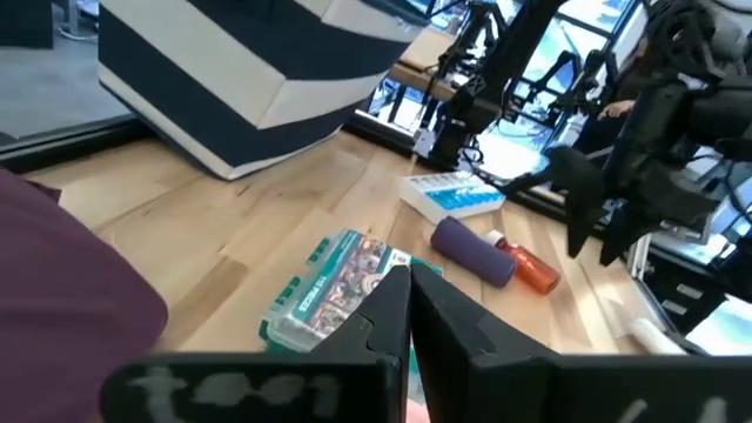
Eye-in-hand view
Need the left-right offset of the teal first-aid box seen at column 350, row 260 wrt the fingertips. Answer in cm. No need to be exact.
4 centimeters left
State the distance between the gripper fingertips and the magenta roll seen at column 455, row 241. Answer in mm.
Approx. 378 millimeters
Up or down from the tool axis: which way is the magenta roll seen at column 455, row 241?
Down
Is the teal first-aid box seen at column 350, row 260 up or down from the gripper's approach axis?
Down
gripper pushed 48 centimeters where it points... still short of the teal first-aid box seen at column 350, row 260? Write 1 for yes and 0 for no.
0
